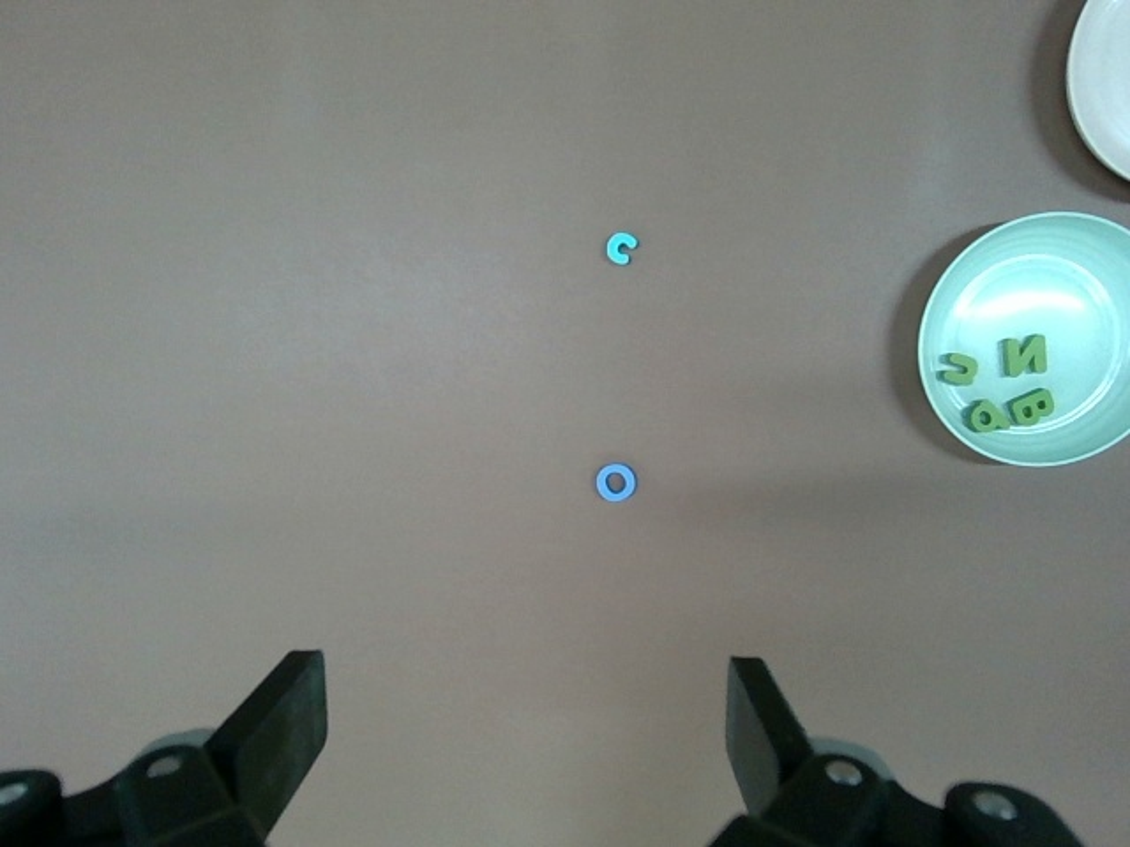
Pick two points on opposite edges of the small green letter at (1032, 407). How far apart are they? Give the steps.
True size ≈ 3.3 cm
Edges: (1013, 417), (1051, 398)
Apparent size = sqrt((1051 - 1013)^2 + (417 - 398)^2) = 42 px
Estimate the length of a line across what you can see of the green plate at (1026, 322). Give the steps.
True size ≈ 19.4 cm
Edges: (1024, 217), (1024, 464)
Apparent size = 464 - 217 = 247 px
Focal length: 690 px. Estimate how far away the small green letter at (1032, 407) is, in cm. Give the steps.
Depth = focal length * true size / apparent size = 690 * 3.3 / 42 = 54.2 cm
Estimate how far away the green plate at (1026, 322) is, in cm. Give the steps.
Depth = focal length * true size / apparent size = 690 * 19.4 / 247 = 54.2 cm
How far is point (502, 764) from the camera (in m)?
0.638
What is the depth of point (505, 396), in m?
0.590
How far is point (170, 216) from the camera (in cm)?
58.7
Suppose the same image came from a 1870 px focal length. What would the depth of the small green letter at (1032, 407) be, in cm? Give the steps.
Depth = focal length * true size / apparent size = 1870 * 3.3 / 42 = 146.9 cm
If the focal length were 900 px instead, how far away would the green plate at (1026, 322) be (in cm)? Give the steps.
Depth = focal length * true size / apparent size = 900 * 19.4 / 247 = 70.7 cm
